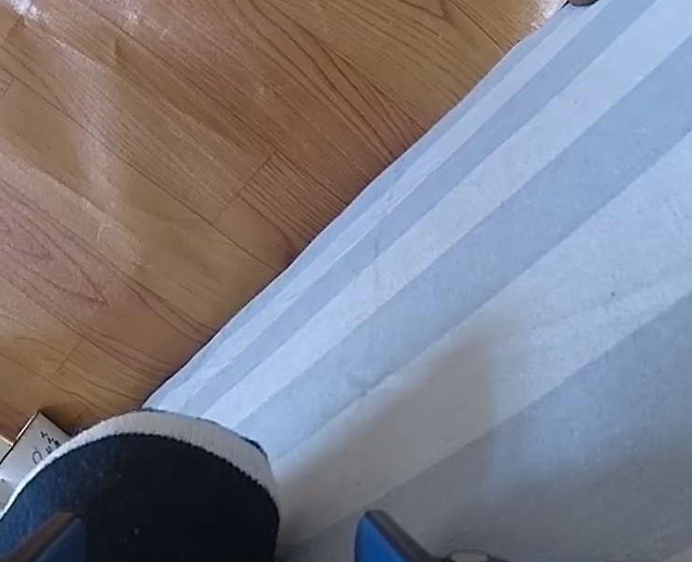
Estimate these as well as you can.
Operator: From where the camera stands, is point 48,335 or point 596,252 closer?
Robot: point 596,252
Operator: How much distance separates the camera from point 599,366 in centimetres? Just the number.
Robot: 15.6
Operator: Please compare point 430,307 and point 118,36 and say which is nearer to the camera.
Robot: point 430,307
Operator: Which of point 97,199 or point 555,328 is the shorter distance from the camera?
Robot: point 555,328
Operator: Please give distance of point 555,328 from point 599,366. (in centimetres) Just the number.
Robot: 2.7
